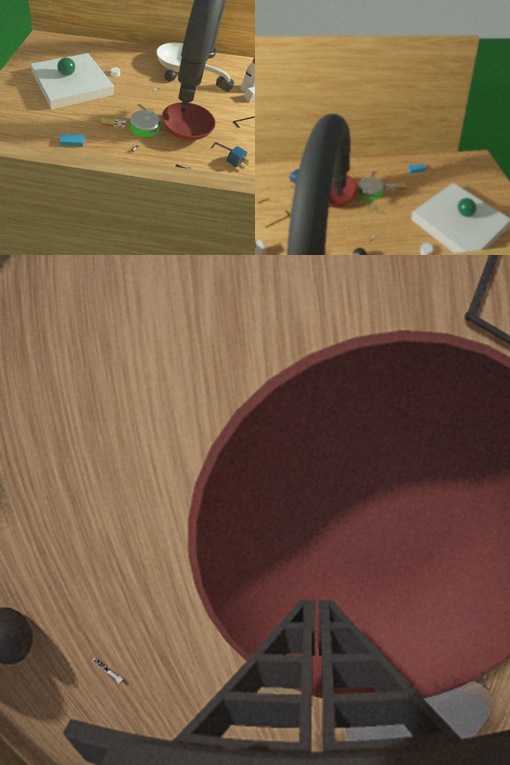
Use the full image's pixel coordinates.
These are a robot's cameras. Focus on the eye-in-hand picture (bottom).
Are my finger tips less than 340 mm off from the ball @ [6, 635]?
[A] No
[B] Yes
B
